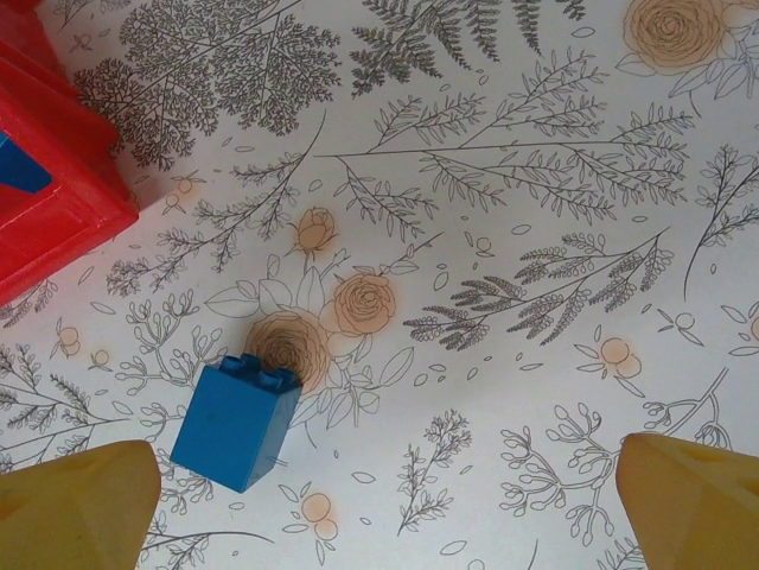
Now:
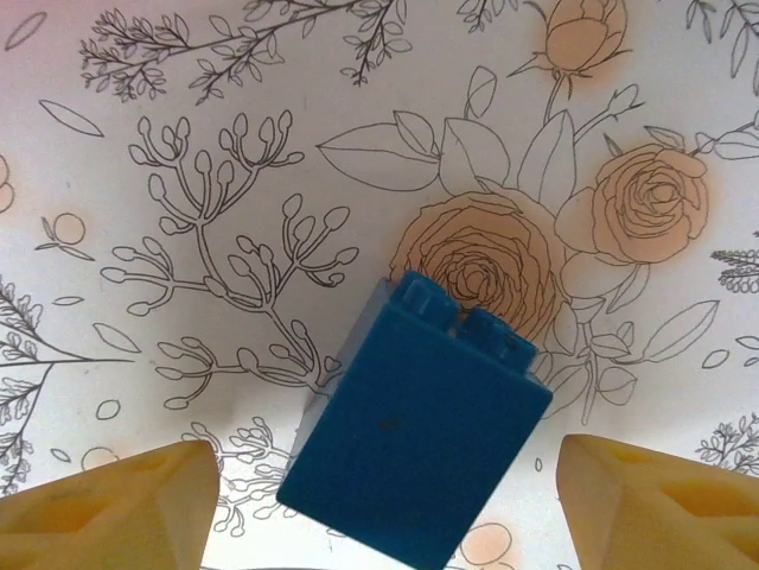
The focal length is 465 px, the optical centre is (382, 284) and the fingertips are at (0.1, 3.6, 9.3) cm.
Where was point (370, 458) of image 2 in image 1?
[206, 436]
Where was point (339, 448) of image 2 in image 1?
[193, 433]
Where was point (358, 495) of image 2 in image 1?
[203, 455]
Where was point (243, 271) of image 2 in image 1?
[177, 366]
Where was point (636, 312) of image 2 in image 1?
[370, 360]
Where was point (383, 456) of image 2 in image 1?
[211, 435]
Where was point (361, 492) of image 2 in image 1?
[204, 453]
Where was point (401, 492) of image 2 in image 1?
[221, 450]
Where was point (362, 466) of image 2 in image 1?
[203, 440]
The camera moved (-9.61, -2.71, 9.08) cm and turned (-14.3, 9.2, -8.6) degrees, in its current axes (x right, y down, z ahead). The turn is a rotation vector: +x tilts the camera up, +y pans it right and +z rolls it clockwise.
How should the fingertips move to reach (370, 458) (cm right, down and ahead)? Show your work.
In image 1: (206, 436)
Lens distortion: small
Corrected for the turn = (206, 436) rotated by (14.3, -9.2, 8.6) degrees = (111, 288)
Parallax in x = 111 − 370 = -259 px
Pixels from centre = 111 − 382 = -271 px
Depth = (focal length × move right − pixels from centre × move ahead) ÷ parallax = (465 × (-9.61) − (-271) × 9.08) ÷ (-259) = (-4468.65 − (-2460.68)) ÷ (-259) = -2007.97 ÷ (-259) = 7.8 cm
Right of the camera = (x − centre x) × depth ÷ focal length = (370 − 382) × 7.8 ÷ 465 = -0.2 cm
Down from the camera = (y − centre y) × depth ÷ focal length = (458 − 284) × 7.8 ÷ 465 = 2.9 cm
From the fingertips = (right, down, depth) − fingertips = (-0.2, 2.9, 7.8) − (0.1, 3.6, 9.3) = (-0.3, -0.7, -1.5) cm
Between the fingers? maybe
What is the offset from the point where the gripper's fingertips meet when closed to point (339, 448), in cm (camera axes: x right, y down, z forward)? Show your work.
In image 1: (193, 433)
Lens distortion: small
Corrected for the turn = (193, 433) rotated by (14.3, -9.2, 8.6) degrees = (96, 283)
Parallax in x = 96 − 339 = -243 px
Pixels from centre = 96 − 382 = -286 px
Depth = (focal length × move right − pixels from centre × move ahead) ÷ parallax = (465 × (-9.61) − (-286) × 9.08) ÷ (-243) = (-4468.65 − (-2596.88)) ÷ (-243) = -1871.77 ÷ (-243) = 7.7 cm
Right of the camera = (x − centre x) × depth ÷ focal length = (339 − 382) × 7.7 ÷ 465 = -0.7 cm
Down from the camera = (y − centre y) × depth ÷ focal length = (448 − 284) × 7.7 ÷ 465 = 2.7 cm
From the fingertips = (right, down, depth) − fingertips = (-0.7, 2.7, 7.7) − (0.1, 3.6, 9.3) = (-0.8, -0.9, -1.6) cm
Between the fingers? maybe
